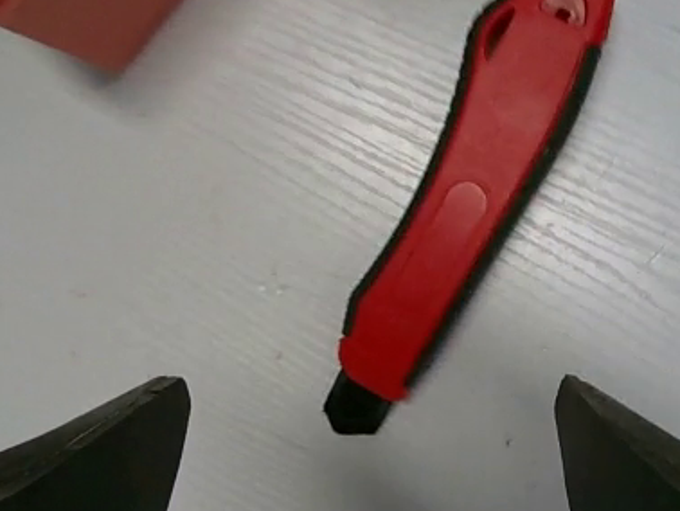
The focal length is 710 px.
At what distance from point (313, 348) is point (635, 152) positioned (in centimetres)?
12.2

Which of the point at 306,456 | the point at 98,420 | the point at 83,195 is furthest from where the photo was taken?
the point at 83,195

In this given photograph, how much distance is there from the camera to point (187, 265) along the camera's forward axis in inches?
9.87

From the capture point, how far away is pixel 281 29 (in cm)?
24.6

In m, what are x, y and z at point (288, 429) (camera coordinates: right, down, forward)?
(-0.017, 0.059, 0.239)

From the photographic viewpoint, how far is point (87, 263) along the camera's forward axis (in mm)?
260

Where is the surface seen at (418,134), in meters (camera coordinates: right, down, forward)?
(0.026, -0.039, 0.233)

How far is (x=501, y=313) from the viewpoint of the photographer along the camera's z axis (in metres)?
0.224

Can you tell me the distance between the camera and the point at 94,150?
0.856 ft

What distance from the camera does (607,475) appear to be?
11.0cm

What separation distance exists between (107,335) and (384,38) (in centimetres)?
14.1

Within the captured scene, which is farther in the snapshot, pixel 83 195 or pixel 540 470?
pixel 83 195

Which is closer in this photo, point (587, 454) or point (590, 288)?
point (587, 454)

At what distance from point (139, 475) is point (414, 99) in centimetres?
15.3

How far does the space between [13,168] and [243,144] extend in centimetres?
8.8

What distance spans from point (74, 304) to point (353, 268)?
4.08 inches

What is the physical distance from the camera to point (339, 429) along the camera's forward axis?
234 millimetres

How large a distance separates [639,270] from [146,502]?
16.1cm

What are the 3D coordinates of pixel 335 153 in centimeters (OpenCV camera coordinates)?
(-0.1, -3.3, 24.0)

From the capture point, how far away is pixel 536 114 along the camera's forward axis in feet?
0.673

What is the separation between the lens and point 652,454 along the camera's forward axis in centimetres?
9.6

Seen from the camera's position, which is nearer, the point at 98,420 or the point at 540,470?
the point at 98,420

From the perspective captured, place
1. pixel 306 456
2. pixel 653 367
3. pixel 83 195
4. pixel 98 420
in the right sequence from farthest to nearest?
pixel 83 195, pixel 306 456, pixel 653 367, pixel 98 420
